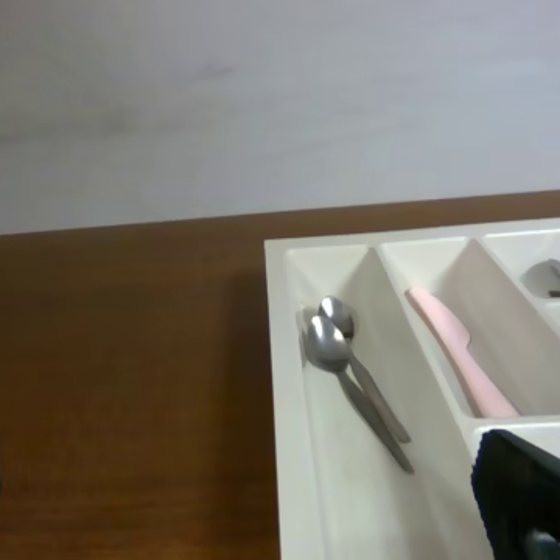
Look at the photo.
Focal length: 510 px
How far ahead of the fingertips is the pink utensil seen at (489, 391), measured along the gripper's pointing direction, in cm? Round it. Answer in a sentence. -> Projected onto the approach axis, the distance from the fingertips to the pink utensil seen at (489, 391) comes to 19 centimetres.
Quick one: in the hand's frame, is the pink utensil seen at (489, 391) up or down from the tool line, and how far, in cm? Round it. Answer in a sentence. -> The gripper's vertical error to the pink utensil seen at (489, 391), expressed in its own frame, is 13 centimetres down.
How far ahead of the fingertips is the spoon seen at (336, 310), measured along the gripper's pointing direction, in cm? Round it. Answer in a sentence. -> Projected onto the approach axis, the distance from the fingertips to the spoon seen at (336, 310) comes to 27 centimetres.
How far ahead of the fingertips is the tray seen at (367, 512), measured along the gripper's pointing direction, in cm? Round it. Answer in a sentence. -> Projected onto the approach axis, the distance from the fingertips to the tray seen at (367, 512) comes to 11 centimetres.
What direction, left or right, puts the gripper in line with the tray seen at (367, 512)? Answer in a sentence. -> Horizontally, the tray seen at (367, 512) is offset from the gripper to the right.
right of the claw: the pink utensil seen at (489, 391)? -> yes
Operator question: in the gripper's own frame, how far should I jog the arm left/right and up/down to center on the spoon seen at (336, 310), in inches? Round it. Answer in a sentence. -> The in-plane displacement from the gripper axis to the spoon seen at (336, 310) amounts to 3 inches right and 5 inches down.
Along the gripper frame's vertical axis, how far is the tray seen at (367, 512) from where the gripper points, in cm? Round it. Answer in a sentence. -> The gripper's vertical error to the tray seen at (367, 512), expressed in its own frame, is 15 centimetres down.
